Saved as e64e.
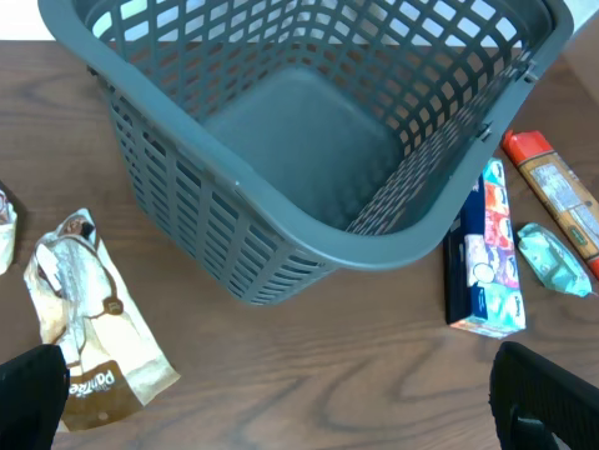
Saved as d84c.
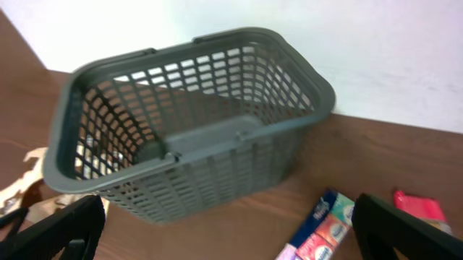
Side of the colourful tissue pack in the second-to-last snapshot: right.
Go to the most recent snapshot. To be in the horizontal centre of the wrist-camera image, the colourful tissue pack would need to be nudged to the left.
